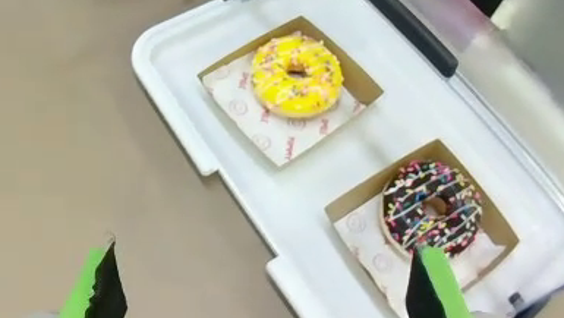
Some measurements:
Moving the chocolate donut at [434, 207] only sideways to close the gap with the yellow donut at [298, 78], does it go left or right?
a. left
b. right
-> a. left
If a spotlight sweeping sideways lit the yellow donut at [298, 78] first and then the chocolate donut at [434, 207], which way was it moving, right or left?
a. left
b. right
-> b. right
